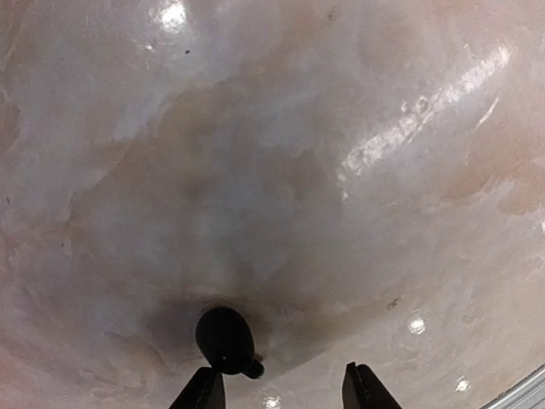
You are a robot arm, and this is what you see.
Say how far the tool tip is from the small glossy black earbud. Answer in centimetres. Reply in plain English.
The separation between the fingertips and the small glossy black earbud measures 2.1 centimetres.
